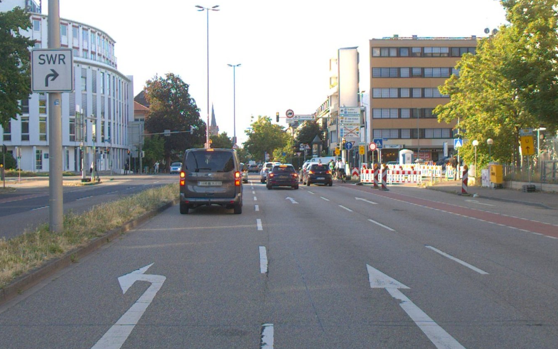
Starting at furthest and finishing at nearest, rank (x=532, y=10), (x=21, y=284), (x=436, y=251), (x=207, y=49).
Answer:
(x=207, y=49) > (x=532, y=10) > (x=436, y=251) > (x=21, y=284)

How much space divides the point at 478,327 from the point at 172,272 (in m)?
4.69

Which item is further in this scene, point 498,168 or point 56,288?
point 498,168

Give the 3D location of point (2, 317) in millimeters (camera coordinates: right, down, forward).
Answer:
(-2774, 1369, 6665)

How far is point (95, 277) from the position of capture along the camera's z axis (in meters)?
9.02

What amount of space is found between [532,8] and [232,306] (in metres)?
25.9

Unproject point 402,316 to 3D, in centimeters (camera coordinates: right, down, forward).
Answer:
(125, 137, 683)

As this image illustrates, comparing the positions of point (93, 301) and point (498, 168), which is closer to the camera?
point (93, 301)

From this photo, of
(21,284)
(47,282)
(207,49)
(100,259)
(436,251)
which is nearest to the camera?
(21,284)

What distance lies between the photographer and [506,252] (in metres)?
11.8

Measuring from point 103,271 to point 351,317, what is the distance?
4249mm

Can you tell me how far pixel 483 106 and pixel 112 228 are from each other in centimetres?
2942

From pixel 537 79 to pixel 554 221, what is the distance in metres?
12.6

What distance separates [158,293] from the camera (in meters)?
8.01

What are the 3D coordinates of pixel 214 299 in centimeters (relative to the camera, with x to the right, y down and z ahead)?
(-74, 136, 771)

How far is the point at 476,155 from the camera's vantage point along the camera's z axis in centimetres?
4524

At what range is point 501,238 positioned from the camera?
1409cm

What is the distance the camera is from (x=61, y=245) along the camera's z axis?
1078 cm

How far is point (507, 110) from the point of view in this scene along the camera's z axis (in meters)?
37.4

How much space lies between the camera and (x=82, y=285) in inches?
332

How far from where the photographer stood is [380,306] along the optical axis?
24.1 ft

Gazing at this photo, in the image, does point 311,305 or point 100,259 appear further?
point 100,259

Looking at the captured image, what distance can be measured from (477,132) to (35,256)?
124ft
